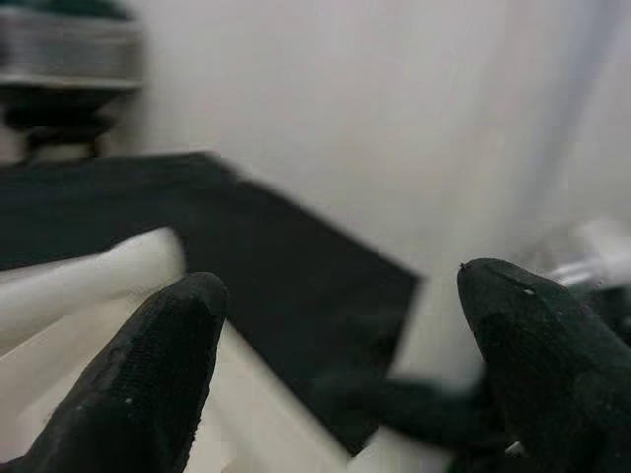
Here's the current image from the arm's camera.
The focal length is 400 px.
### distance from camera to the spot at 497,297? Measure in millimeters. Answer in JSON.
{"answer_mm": 81}

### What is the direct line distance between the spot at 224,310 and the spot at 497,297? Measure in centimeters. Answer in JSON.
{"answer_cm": 6.2}

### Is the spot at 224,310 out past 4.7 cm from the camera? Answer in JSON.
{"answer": true}

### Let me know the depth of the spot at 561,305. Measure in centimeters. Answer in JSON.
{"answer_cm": 7.1}

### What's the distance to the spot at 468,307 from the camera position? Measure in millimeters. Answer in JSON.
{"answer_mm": 87}

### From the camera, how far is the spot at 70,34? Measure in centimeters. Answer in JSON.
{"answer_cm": 89.9}

